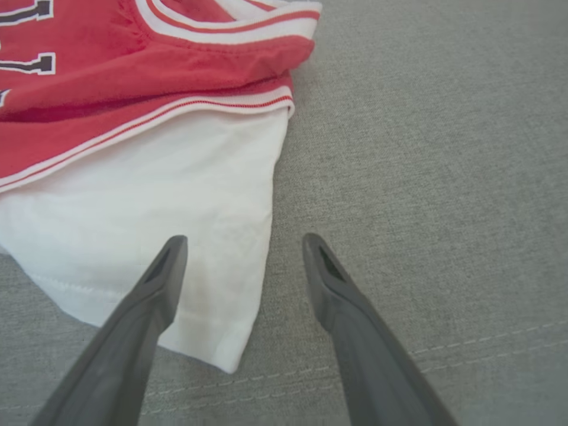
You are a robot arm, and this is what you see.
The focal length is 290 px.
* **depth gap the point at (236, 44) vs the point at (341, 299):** 6.7 centimetres
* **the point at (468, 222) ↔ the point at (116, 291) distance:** 15.1 centimetres
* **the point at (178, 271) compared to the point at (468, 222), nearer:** the point at (178, 271)
